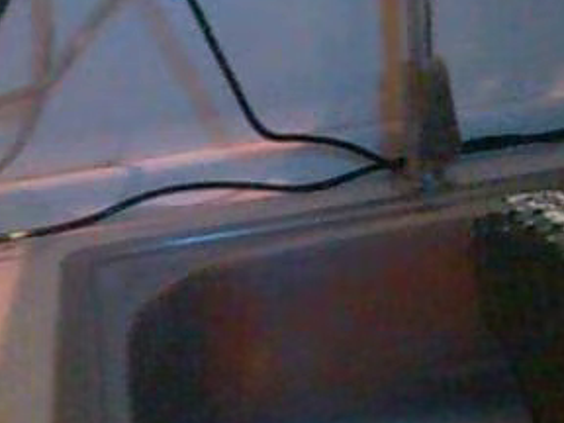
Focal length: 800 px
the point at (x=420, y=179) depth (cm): 56
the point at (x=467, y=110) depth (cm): 63
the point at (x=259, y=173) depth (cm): 58
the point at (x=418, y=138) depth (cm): 54
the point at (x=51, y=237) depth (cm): 54
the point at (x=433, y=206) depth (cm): 54
